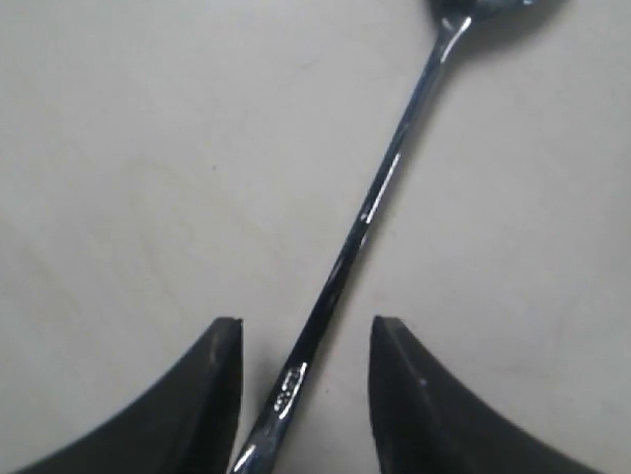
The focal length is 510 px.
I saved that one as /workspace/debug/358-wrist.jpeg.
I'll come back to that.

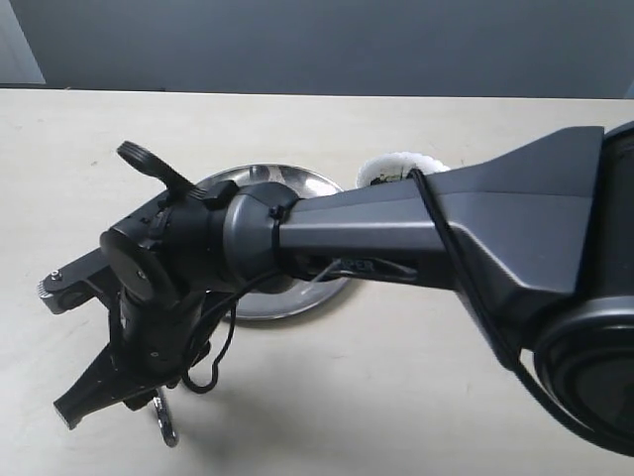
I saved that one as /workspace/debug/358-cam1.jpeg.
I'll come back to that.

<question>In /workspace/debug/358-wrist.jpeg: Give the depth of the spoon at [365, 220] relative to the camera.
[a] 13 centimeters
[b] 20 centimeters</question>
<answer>[a] 13 centimeters</answer>
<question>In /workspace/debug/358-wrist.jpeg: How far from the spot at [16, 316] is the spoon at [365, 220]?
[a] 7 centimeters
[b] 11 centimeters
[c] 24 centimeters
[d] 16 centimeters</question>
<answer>[b] 11 centimeters</answer>
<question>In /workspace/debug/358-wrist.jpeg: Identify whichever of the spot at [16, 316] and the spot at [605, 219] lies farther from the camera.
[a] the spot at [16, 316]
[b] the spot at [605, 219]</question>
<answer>[a] the spot at [16, 316]</answer>
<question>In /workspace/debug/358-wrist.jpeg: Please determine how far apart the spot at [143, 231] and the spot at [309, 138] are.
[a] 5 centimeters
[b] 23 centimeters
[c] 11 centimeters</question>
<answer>[a] 5 centimeters</answer>
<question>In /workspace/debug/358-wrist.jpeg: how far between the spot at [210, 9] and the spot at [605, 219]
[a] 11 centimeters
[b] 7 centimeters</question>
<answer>[a] 11 centimeters</answer>
